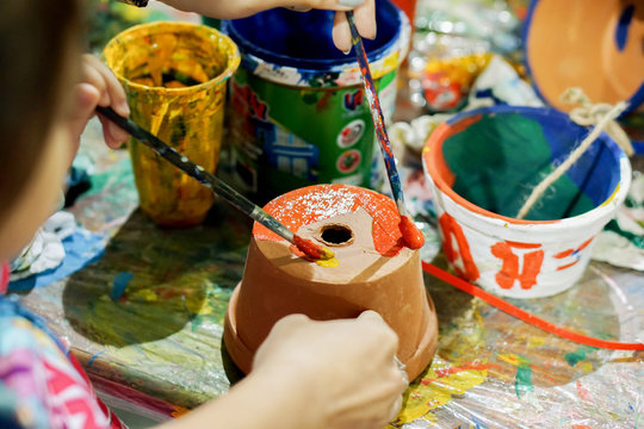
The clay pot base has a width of five inches.
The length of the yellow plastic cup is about five inches.
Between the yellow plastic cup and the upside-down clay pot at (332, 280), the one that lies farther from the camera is the yellow plastic cup.
